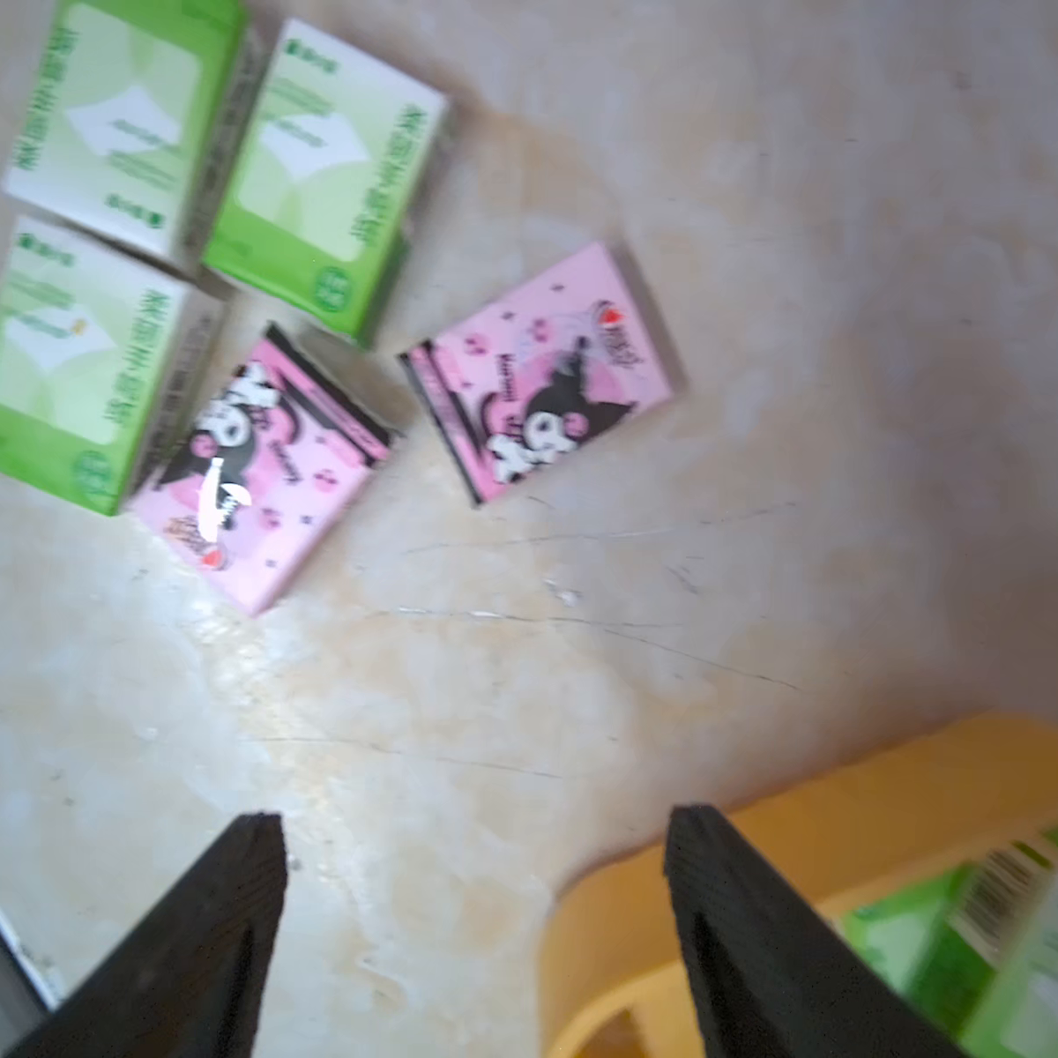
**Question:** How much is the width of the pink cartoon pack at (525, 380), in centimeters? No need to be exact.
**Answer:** 5 cm

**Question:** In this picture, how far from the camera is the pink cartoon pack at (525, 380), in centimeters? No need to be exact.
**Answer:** 19 cm

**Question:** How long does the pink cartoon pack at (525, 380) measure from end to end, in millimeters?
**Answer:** 74 mm

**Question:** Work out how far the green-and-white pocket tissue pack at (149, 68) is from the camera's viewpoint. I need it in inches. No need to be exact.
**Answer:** 7 in

